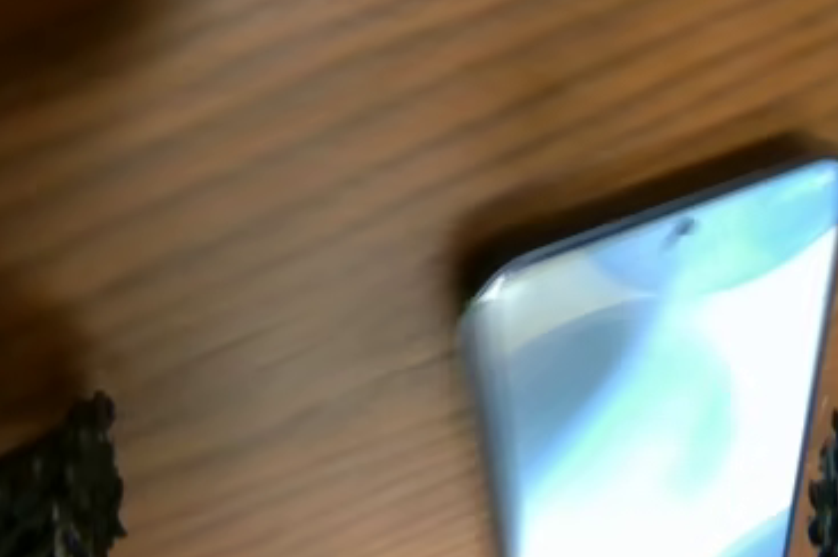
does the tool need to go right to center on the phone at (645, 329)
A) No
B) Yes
B
